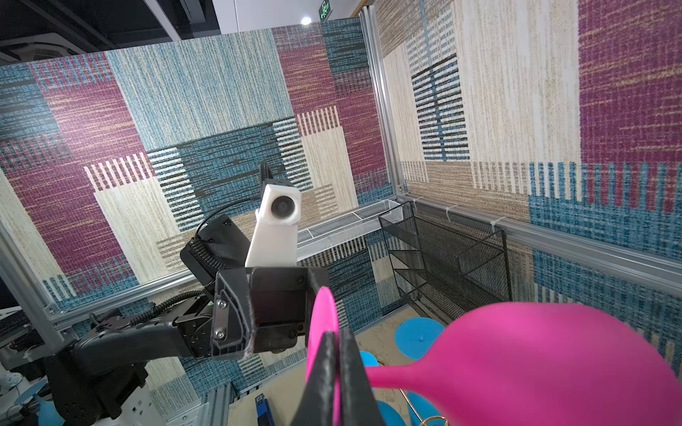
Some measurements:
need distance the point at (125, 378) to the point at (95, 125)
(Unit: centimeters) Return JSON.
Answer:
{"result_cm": 53.0}
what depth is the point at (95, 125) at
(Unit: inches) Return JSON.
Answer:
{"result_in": 22.2}
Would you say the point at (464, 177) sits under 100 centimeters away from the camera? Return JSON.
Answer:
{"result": true}
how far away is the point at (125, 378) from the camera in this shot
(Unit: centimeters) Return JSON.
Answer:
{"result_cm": 38.4}
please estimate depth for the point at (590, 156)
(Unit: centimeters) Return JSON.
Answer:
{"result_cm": 35.7}
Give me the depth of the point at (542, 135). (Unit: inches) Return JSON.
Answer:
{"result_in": 15.9}
